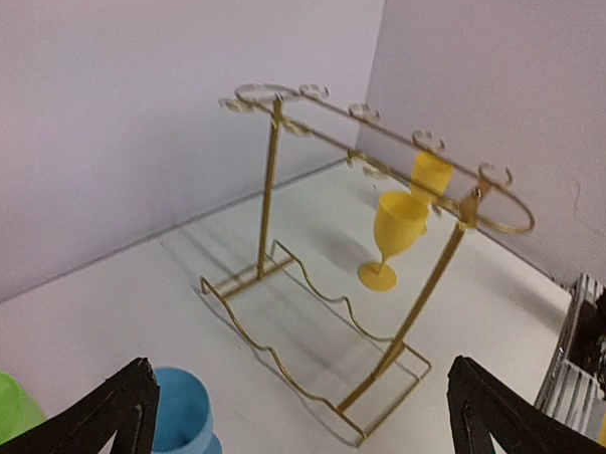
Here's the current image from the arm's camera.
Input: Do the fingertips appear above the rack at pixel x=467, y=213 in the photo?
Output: No.
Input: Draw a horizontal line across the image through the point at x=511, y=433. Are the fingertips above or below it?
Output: The fingertips appear above the point at x=511, y=433 in the image.
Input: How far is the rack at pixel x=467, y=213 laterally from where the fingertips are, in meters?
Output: Approximately 0.116 m right.
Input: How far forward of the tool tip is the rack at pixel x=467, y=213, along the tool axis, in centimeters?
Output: 14.2 cm more.
